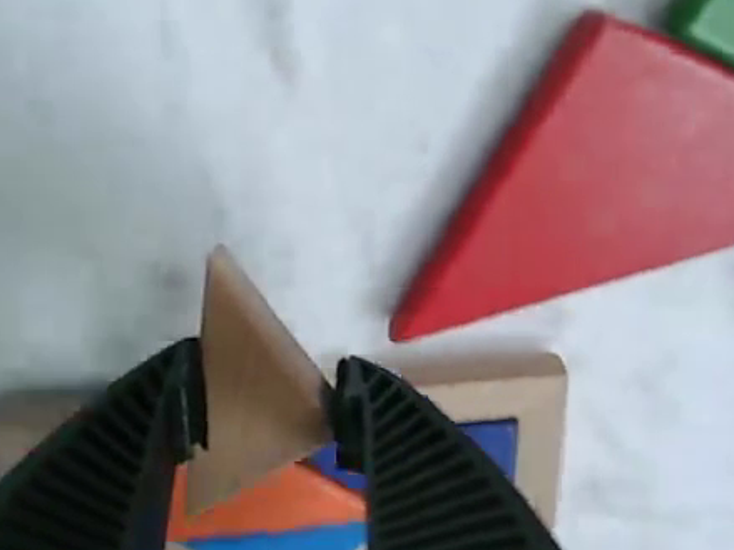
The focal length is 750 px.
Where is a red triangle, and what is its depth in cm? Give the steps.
Position in the image: (644, 159)
Edges: (550, 64), (612, 278)
Apparent span = √((612 − 550)² + (278 − 64)²) = 223 px
True span ≈ 3.9 cm
Depth = focal length × true span / apparent span = 750 × 3.9 / 223 = 13.1 cm
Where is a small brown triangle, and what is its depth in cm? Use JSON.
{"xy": [261, 381], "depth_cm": 12.1}
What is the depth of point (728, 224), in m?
0.129
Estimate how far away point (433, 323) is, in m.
0.139
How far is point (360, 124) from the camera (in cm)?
13.1
